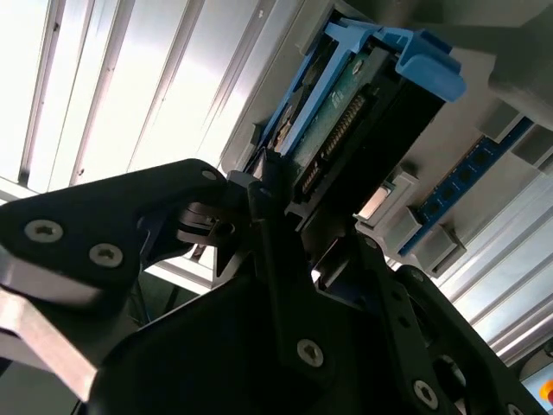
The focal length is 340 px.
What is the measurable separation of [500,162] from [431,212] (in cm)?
6.4

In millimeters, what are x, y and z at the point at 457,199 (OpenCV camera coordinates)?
(133, -5, 247)

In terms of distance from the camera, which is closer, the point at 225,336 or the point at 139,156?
the point at 225,336

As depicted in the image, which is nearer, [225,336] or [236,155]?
[225,336]

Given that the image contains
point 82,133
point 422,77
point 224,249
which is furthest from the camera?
point 82,133

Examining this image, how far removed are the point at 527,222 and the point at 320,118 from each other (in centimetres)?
25.5

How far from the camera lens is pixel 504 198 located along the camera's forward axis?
27.5cm

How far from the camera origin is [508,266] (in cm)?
31.4

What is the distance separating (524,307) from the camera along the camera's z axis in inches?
13.33

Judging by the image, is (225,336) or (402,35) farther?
(402,35)

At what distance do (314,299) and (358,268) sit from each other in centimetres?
3.7

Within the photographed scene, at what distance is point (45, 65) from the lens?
24.4cm

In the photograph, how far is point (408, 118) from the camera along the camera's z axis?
94mm

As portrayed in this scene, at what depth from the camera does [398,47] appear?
9.8cm

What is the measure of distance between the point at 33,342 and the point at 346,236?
3.54 inches

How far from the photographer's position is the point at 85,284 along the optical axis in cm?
6.1

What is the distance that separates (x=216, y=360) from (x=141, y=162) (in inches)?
9.70

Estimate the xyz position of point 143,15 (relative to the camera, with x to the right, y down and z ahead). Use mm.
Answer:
(-87, -126, 225)

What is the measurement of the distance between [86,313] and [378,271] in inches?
3.02

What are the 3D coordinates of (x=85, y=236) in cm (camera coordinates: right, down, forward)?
(-3.9, 0.6, 6.9)

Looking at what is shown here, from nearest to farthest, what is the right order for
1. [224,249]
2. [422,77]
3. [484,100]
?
[422,77] → [224,249] → [484,100]

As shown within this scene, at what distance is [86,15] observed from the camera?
8.93 inches

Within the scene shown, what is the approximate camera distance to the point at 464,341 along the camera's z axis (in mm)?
95
